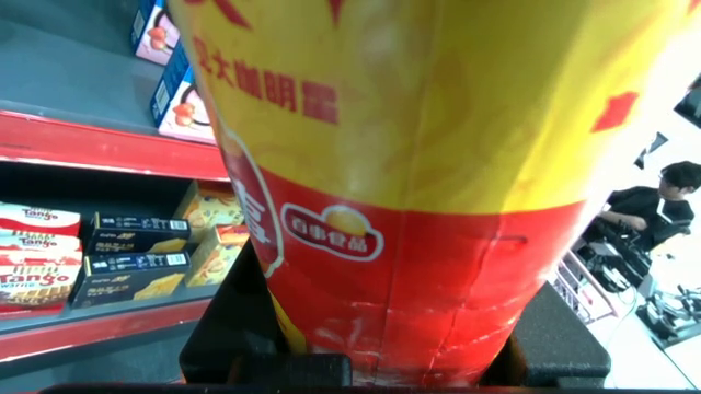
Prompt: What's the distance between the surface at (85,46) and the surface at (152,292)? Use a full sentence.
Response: Measured in 3D, the distance from the surface at (85,46) to the surface at (152,292) is 471 mm.

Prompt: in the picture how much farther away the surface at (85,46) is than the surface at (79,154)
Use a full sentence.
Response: The additional distance from the camera to the surface at (85,46), beyond the surface at (79,154), is 63 mm.

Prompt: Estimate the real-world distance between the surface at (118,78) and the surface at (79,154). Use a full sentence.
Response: From the surface at (118,78) to the surface at (79,154) it is 113 mm.

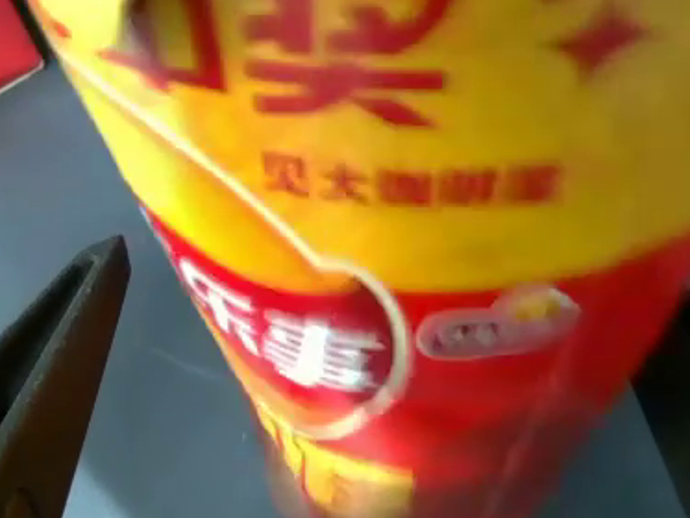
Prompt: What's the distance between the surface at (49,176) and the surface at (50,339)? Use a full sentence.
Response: Measured in 3D, the distance from the surface at (49,176) to the surface at (50,339) is 267 mm.

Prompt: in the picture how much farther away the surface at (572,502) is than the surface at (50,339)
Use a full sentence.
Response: The additional distance from the camera to the surface at (572,502), beyond the surface at (50,339), is 131 mm.

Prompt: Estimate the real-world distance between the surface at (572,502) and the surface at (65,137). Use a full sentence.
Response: From the surface at (572,502) to the surface at (65,137) it is 312 mm.

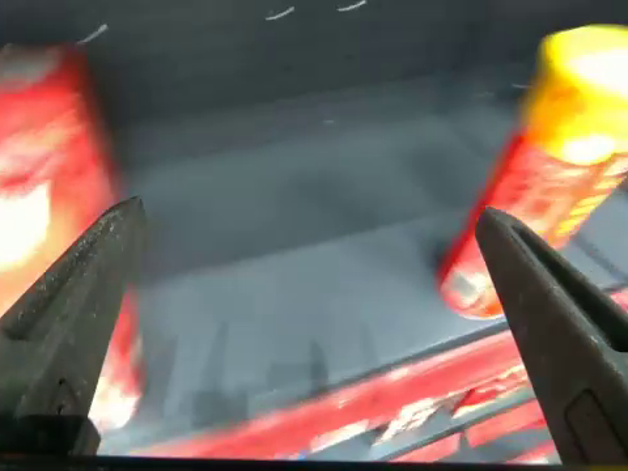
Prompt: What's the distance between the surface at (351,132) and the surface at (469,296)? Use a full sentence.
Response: Measured in 3D, the distance from the surface at (351,132) to the surface at (469,296) is 247 mm.

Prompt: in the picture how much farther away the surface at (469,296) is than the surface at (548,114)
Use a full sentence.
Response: The additional distance from the camera to the surface at (469,296), beyond the surface at (548,114), is 103 mm.

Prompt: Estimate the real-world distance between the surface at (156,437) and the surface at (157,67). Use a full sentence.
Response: From the surface at (156,437) to the surface at (157,67) it is 318 mm.

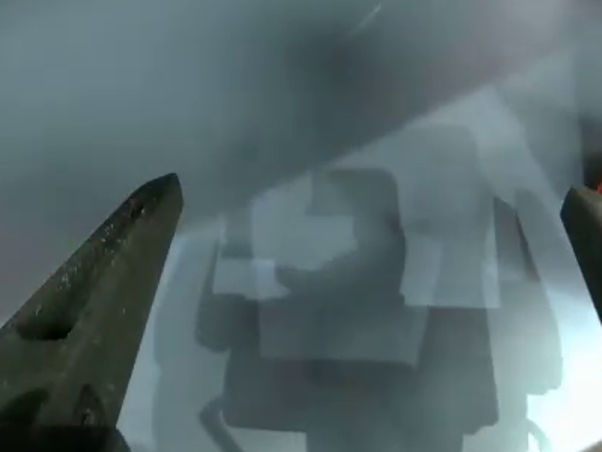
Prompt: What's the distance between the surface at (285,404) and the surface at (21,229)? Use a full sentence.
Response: Measured in 3D, the distance from the surface at (285,404) to the surface at (21,229) is 117 mm.

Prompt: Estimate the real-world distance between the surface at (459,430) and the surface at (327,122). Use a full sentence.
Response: From the surface at (459,430) to the surface at (327,122) it is 114 mm.

